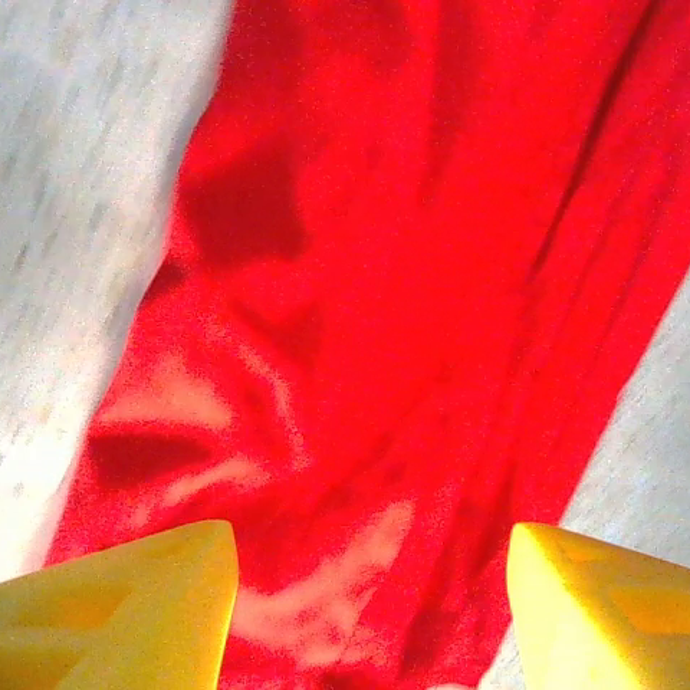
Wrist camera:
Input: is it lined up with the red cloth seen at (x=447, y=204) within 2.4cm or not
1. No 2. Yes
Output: 1
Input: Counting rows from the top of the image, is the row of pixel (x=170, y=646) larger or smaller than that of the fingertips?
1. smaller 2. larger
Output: 2
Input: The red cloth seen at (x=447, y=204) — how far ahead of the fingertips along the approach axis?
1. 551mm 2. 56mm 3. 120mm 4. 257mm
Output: 3
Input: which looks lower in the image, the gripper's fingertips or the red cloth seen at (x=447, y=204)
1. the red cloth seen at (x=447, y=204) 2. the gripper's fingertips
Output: 2
